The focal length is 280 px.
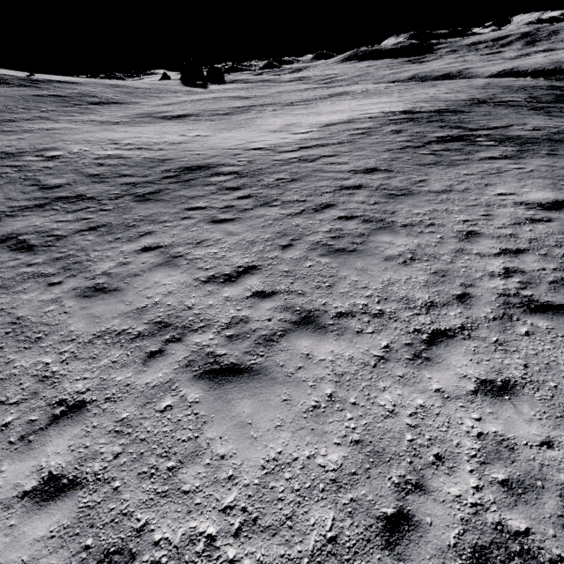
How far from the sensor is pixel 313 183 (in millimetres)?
11148

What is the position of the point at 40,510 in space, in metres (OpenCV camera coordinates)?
(-2.76, 2.61, 3.21)

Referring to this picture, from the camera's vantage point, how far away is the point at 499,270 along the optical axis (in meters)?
5.99

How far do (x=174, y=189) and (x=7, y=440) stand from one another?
9.97 metres

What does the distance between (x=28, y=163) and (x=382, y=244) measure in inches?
789

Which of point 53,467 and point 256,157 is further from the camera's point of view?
point 256,157

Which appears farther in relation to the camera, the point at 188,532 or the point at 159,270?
the point at 159,270

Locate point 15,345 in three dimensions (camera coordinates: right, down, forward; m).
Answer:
(-5.06, 1.21, 5.35)

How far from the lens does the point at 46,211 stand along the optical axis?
35.2 ft

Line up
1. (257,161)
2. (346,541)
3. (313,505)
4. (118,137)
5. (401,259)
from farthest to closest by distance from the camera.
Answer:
(118,137) > (257,161) > (401,259) > (313,505) > (346,541)

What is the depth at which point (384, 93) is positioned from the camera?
114 ft

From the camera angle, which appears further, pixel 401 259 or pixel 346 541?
pixel 401 259

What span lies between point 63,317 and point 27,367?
124 centimetres

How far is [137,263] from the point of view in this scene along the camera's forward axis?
24.3 ft

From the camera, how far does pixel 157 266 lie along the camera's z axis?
7191mm

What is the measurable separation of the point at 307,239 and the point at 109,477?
6.19 metres

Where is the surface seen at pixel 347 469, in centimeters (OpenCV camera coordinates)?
(77, 218, 329)

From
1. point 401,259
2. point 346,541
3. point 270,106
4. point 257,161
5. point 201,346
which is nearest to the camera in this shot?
point 346,541

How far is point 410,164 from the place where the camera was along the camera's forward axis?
40.5ft

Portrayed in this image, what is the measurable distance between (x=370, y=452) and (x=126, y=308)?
526cm

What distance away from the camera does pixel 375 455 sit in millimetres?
3381

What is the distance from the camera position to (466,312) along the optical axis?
5.11 metres

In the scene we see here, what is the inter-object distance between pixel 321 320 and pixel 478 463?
2.87 meters
